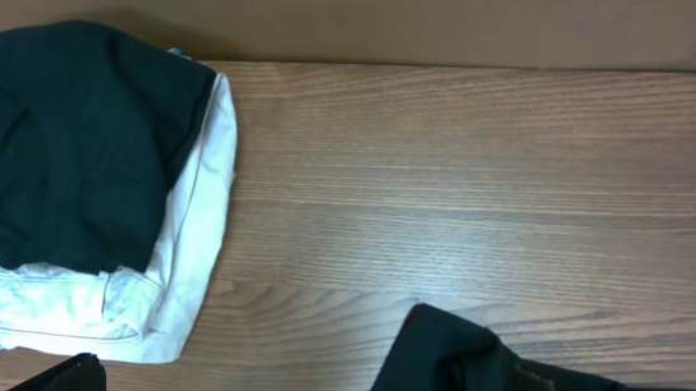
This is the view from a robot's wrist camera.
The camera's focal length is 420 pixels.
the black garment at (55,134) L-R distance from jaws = left 0.18 meters
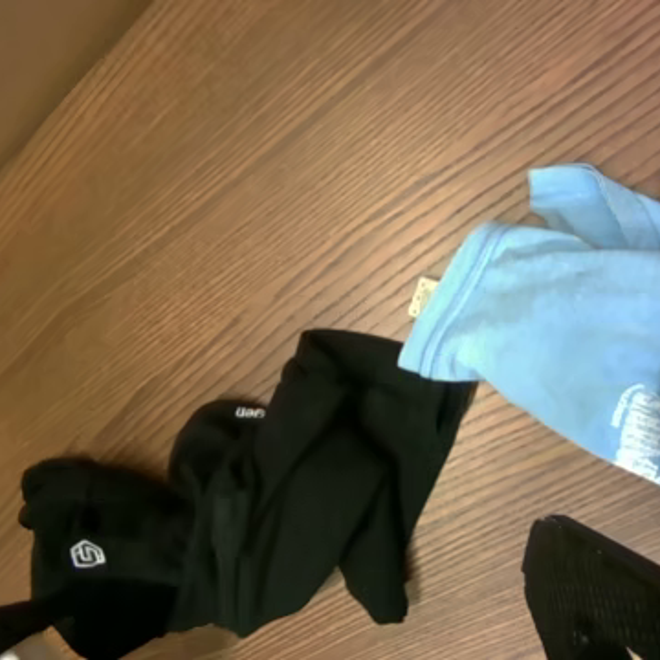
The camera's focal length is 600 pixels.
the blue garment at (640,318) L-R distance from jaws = right 0.20 meters
